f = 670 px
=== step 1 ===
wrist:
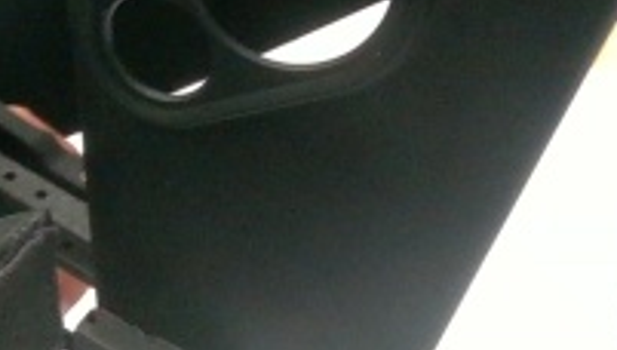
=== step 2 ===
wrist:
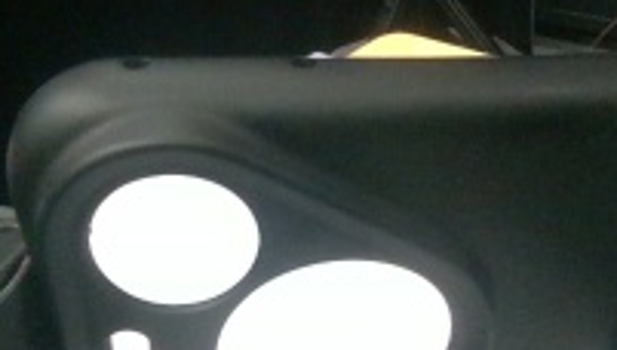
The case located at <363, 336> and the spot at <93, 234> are 3 centimetres apart.
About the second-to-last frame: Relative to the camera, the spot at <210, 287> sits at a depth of 14 centimetres.
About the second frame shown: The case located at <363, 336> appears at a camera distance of 8 centimetres.
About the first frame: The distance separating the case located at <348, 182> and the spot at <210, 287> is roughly 4 centimetres.
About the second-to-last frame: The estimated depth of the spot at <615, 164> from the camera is 39 centimetres.
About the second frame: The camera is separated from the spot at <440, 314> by 8 centimetres.
